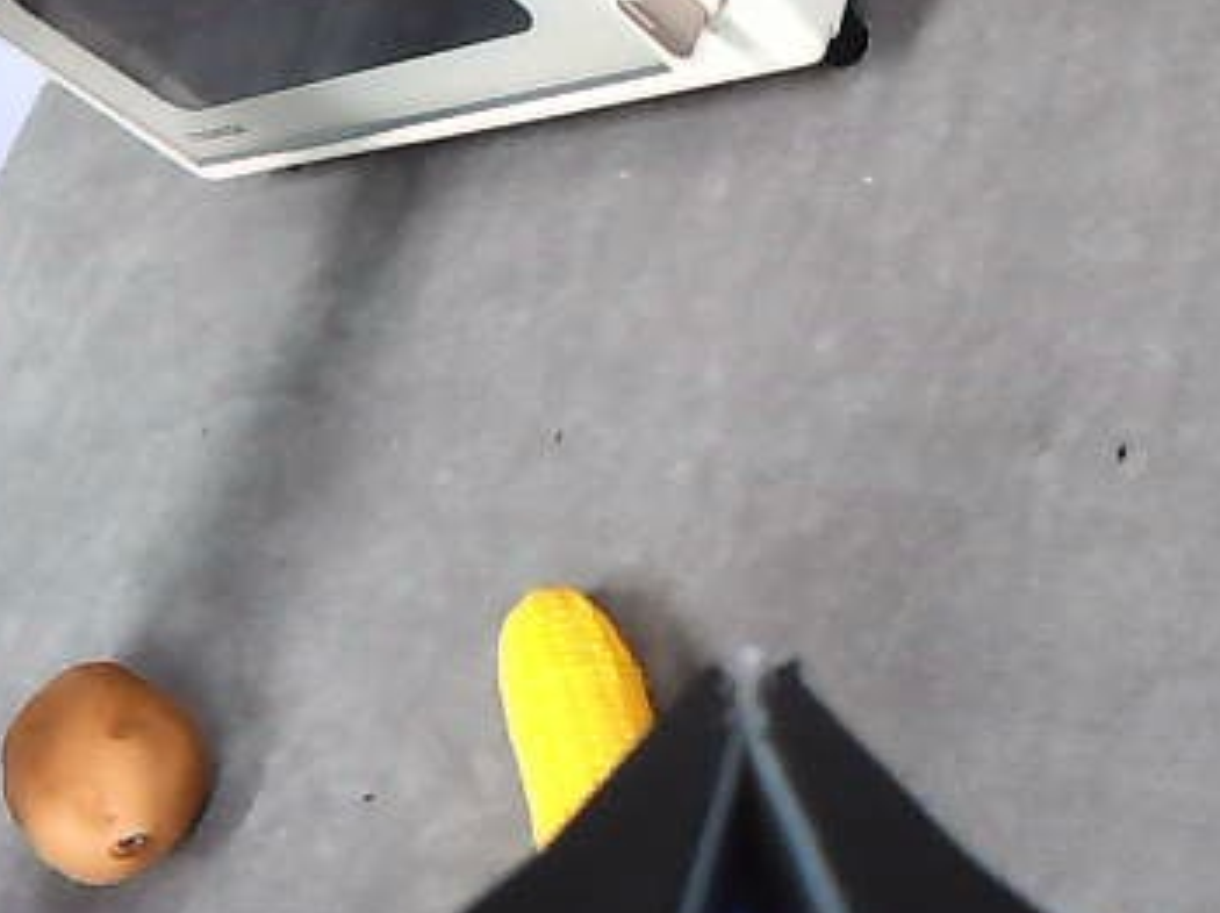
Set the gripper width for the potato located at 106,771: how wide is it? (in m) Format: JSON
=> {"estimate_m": 0.078}
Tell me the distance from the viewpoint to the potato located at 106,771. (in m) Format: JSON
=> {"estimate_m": 0.536}
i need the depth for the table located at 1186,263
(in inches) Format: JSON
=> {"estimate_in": 17.4}
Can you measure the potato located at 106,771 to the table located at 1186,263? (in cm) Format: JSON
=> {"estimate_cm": 39.1}
